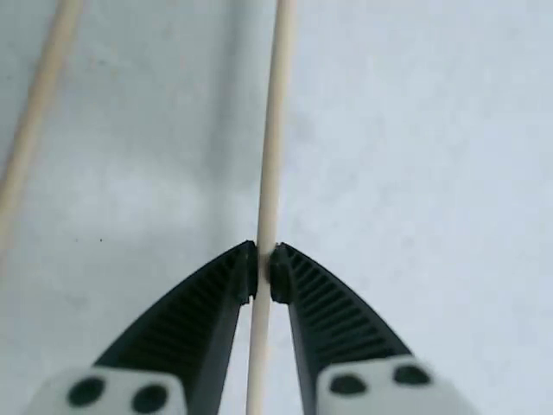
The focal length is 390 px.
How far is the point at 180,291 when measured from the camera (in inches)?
4.20

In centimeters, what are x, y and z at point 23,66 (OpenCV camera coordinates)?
(-9.4, -5.2, 14.9)

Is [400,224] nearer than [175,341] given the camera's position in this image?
No

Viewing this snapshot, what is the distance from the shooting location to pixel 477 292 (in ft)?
0.60

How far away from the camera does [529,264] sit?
0.18m

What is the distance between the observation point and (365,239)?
17.2 cm

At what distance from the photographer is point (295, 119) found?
0.15 meters

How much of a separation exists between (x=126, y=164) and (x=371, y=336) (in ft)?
0.39

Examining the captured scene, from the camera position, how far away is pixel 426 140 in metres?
0.16

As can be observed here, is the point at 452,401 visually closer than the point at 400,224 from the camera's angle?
Yes

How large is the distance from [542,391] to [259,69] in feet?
0.71

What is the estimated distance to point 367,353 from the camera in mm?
87

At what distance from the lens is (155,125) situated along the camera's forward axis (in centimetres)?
15.8

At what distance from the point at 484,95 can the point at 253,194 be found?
98mm

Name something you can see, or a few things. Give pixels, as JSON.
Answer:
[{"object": "slim wooden chopstick", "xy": [275, 130]}]

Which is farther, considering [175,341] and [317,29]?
[317,29]

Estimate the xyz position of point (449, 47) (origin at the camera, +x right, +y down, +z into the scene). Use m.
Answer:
(0.065, -0.056, 0.143)

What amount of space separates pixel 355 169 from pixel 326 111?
0.03 m
